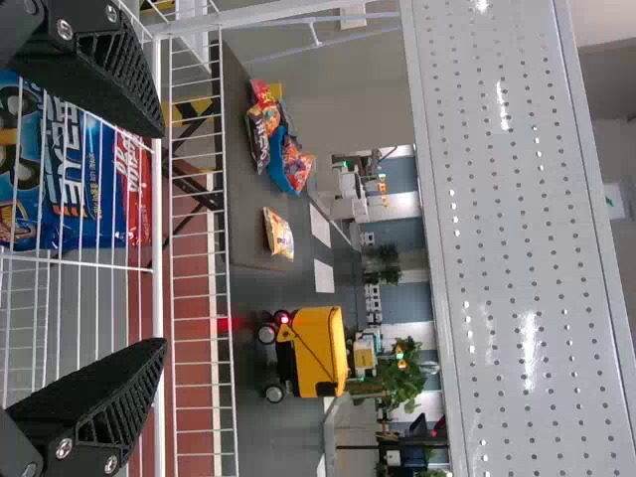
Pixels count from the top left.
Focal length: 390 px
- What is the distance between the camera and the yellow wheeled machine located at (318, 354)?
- roughly 131.1 in
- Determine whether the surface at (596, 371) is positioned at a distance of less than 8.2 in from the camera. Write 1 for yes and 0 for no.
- 0
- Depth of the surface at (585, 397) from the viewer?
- roughly 15.3 in
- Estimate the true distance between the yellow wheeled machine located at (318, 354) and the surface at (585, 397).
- roughly 121.0 in
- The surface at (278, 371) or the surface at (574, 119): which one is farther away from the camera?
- the surface at (278, 371)
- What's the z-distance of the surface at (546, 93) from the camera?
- roughly 17.4 in
